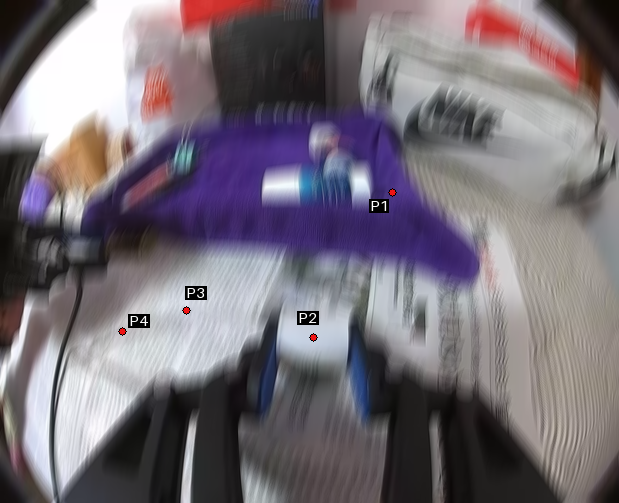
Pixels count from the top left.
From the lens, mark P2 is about 9.9 cm away.
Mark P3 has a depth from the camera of 13.6 cm.
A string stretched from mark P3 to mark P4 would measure 5.7 cm.
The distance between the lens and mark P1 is 15.2 cm.
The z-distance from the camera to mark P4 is 12.2 cm.
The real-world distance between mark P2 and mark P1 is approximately 11.0 cm.
